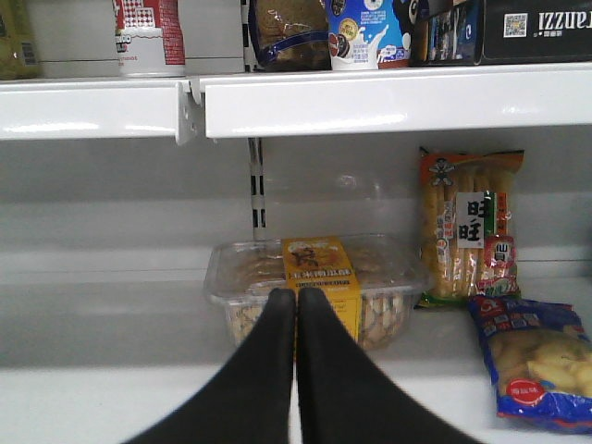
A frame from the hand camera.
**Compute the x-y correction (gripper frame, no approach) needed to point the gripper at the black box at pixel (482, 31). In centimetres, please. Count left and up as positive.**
(-11.0, 7.1)

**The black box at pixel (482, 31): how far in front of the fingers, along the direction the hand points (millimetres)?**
182

